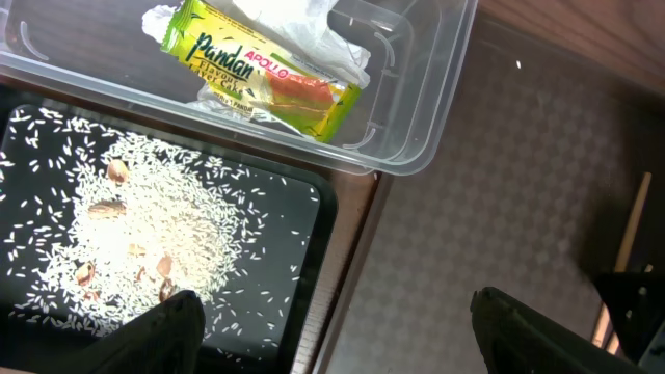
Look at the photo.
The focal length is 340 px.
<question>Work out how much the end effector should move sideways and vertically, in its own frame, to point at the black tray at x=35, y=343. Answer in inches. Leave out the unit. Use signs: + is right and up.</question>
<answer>-9.4, -6.2</answer>
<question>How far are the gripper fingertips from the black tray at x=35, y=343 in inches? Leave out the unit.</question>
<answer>12.1</answer>
